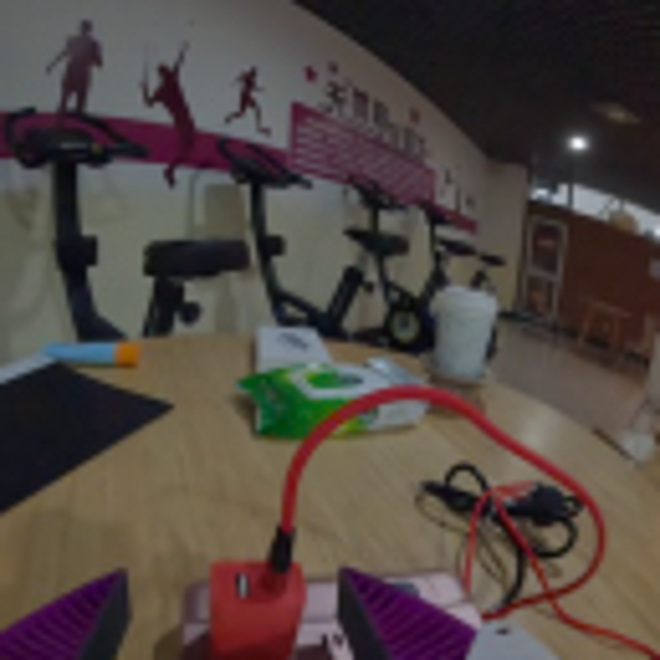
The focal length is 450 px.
camera range to the spot at [130, 514] = 0.279 meters.
Euclidean distance the spot at [186, 396] to the spot at [79, 555] = 0.285 meters.
farther from viewpoint the spot at [186, 396] vs the spot at [580, 555] = The spot at [186, 396].
estimated 3D distance, the spot at [452, 652] to the spot at [580, 555] = 0.304 meters.
the spot at [370, 314] depth estimate = 4.259 meters.
the spot at [79, 555] distance from lens = 0.225 meters.
closest to lens, the spot at [452, 652] or the spot at [427, 263] = The spot at [452, 652].
Euclidean distance the spot at [370, 314] to the spot at [427, 263] = 1.281 meters.
